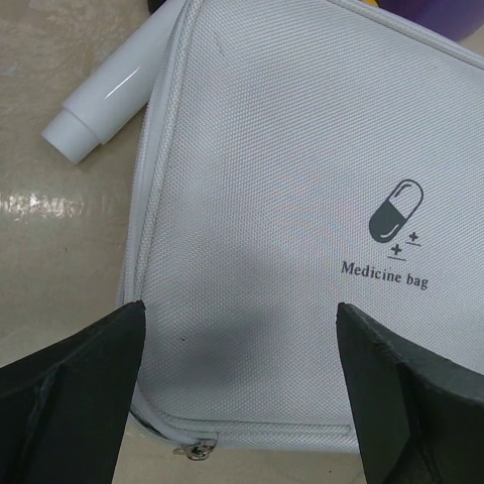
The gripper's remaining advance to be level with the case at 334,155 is 0.08 m.
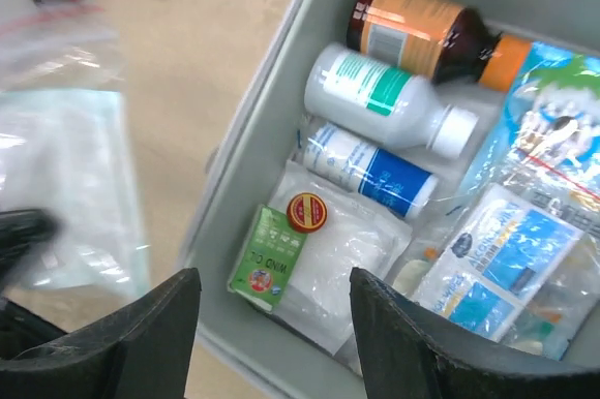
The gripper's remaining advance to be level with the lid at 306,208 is 0.09 m.
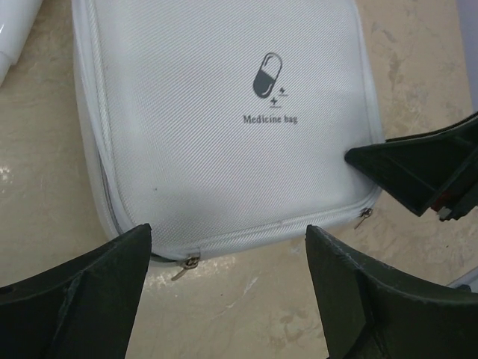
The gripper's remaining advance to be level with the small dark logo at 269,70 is 0.14 m.
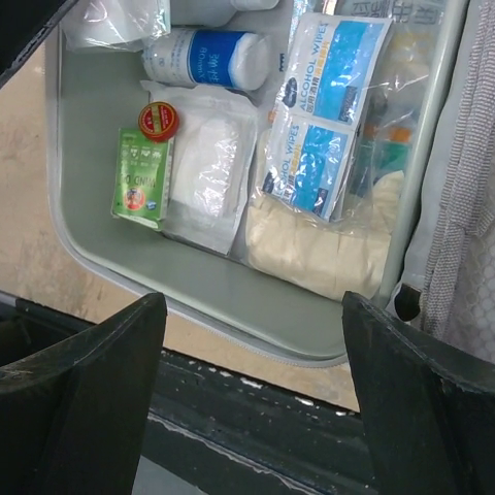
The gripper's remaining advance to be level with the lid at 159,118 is 0.15 m.
